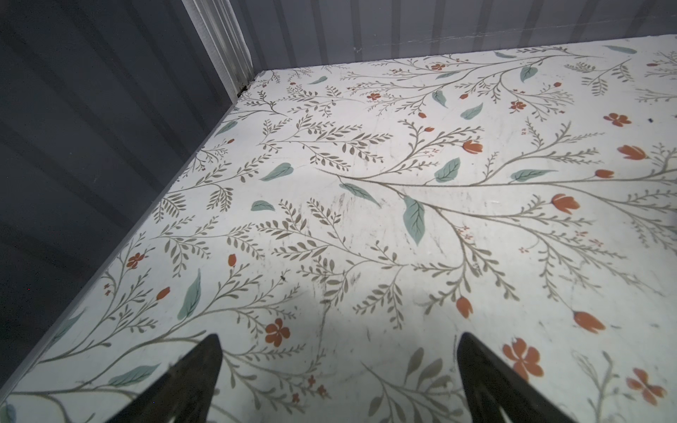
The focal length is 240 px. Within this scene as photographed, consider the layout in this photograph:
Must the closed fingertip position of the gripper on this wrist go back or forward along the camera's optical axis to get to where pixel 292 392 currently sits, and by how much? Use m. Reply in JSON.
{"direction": "forward", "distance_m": 0.027}

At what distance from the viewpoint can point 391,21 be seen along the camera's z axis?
0.34 metres

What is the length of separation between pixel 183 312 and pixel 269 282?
59 mm

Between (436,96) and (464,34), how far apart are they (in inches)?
5.91

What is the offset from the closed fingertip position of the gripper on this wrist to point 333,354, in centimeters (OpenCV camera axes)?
(-0.2, 2.1, 3.4)

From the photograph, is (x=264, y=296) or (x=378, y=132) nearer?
(x=264, y=296)

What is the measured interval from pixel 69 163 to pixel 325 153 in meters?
0.24

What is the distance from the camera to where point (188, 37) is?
1.117 ft

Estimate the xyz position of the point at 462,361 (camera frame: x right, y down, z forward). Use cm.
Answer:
(4.7, 5.4, 9.1)

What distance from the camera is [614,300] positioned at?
0.12 m

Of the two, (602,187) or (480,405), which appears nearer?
(480,405)

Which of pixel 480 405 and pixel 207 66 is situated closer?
pixel 480 405

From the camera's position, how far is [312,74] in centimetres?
33.7

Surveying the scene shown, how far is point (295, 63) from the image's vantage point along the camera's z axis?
1.339ft

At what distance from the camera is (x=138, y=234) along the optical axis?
20.6 cm

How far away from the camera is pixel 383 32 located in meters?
0.35

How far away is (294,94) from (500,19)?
0.28 m

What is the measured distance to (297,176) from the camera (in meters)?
0.22

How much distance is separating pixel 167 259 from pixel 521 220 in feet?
0.84

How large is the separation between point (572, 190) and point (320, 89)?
0.27m

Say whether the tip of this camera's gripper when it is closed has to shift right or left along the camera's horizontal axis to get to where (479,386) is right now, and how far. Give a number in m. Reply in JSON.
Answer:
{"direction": "right", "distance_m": 0.049}

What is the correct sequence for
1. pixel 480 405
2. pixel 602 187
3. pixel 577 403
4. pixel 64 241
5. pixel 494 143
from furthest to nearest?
pixel 64 241, pixel 494 143, pixel 602 187, pixel 577 403, pixel 480 405

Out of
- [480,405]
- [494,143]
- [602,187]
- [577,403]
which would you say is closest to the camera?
[480,405]

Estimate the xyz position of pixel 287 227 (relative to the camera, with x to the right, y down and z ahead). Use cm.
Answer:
(-4.0, 1.2, 18.4)

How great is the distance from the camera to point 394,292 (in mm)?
143

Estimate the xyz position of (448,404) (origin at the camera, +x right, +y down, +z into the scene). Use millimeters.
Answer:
(50, 83, 109)

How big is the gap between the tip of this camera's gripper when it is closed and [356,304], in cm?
5.0
